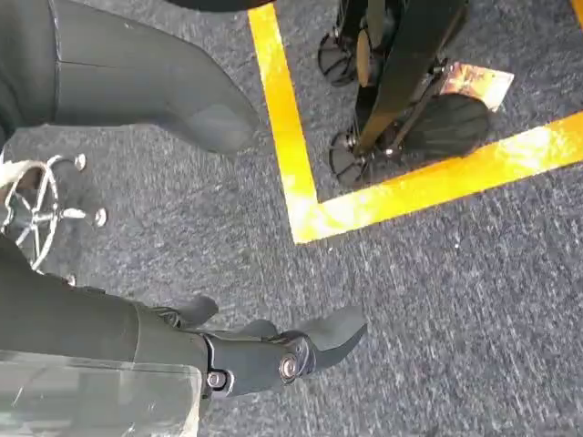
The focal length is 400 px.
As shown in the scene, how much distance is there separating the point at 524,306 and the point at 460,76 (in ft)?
1.080

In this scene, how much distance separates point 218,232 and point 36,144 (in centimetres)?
76.1

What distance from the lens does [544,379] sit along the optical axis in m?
0.497

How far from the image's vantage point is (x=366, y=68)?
410mm

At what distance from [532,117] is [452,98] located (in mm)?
103

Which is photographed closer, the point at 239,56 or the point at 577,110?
the point at 577,110

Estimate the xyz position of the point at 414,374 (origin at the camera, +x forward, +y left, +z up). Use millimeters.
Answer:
(562, -170, -218)

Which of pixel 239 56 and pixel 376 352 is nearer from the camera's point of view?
pixel 376 352

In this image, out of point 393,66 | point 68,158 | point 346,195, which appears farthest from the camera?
point 68,158

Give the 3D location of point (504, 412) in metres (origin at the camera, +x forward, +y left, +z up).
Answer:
(0.509, -0.263, -0.243)

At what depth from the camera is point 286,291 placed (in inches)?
26.47

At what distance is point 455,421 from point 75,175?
39.33 inches

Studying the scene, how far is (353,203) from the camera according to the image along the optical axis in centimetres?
64.1

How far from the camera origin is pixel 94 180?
37.92 inches

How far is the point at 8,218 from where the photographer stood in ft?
3.138

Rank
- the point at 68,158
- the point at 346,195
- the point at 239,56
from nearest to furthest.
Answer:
the point at 346,195 → the point at 239,56 → the point at 68,158

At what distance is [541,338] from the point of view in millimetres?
504

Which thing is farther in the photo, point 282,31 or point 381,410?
point 282,31

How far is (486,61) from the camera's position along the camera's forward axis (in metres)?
0.582

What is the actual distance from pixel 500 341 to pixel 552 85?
1.117ft

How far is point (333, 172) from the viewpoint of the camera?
0.661 meters

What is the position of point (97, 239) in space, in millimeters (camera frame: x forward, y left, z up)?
(924, 476, -52)

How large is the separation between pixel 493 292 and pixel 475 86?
287 mm
